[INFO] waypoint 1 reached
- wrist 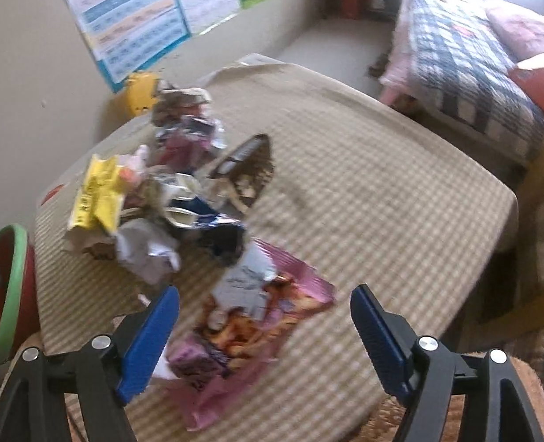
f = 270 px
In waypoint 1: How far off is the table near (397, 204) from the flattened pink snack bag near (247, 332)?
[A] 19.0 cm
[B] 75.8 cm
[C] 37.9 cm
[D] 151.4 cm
A
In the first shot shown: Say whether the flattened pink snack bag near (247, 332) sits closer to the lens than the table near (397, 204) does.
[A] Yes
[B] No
A
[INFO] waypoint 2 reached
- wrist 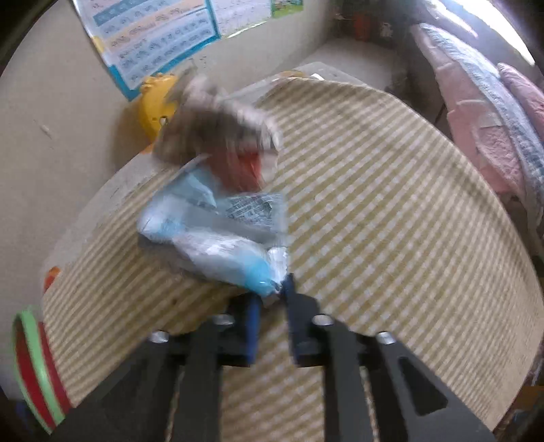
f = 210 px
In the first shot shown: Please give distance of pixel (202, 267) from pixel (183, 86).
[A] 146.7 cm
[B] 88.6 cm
B
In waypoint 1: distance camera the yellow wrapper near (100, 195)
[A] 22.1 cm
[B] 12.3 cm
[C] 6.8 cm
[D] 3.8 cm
A
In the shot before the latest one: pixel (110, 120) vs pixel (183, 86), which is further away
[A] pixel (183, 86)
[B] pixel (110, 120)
A
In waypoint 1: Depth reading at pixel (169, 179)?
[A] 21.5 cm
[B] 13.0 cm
A
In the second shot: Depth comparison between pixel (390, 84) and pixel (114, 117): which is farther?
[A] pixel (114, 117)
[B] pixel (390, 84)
B
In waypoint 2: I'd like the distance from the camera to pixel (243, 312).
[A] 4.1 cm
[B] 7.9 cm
B
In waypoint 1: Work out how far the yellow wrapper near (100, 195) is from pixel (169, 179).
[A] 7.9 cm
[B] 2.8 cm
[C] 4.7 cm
A
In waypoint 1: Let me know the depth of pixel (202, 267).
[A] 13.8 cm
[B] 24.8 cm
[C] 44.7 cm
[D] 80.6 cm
B
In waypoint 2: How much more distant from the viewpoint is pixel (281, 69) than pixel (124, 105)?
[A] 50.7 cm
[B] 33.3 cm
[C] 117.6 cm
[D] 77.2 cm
A
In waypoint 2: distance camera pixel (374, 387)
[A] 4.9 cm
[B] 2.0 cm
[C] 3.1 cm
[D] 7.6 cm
A
